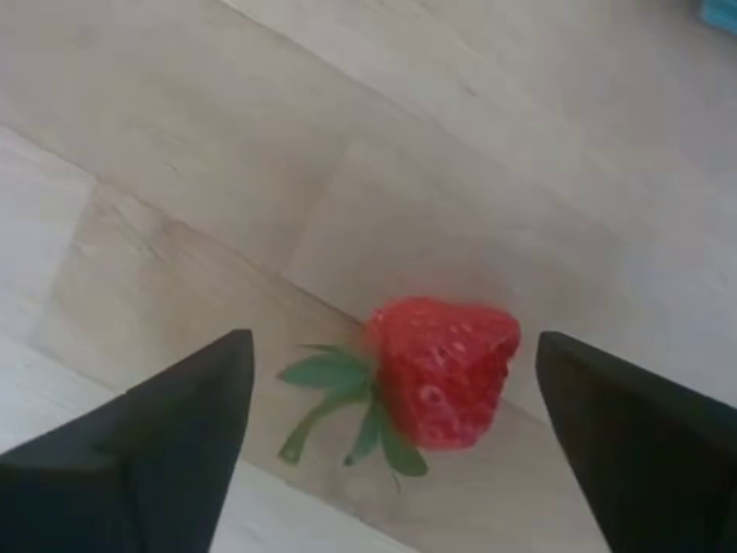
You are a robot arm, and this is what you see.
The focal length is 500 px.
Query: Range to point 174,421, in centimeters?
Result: 7.0 centimeters, roughly.
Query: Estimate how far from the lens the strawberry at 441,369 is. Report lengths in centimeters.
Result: 10.0 centimeters.
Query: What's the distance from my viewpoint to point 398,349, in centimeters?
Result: Looks like 10.1 centimeters.
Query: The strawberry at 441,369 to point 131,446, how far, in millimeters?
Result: They're about 59 millimeters apart.
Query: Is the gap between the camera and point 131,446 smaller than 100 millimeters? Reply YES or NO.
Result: YES
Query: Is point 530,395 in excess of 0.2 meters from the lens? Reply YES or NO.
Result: NO
